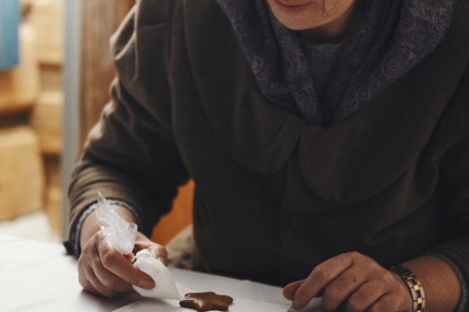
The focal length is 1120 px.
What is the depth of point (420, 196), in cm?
158.2
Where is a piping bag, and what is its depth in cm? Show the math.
Location: (125, 246)
Edge pixels: (98, 192), (176, 299)
Size in pixels = √((176 - 98)² + (299 - 192)²) = 132 px
Actual size ≈ 16.5 cm
Distance from the camera = focal length · actual size / size in pixels = 1120 · 16.5 / 132 = 140.0 cm
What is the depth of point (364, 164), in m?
1.57
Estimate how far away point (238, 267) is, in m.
1.68
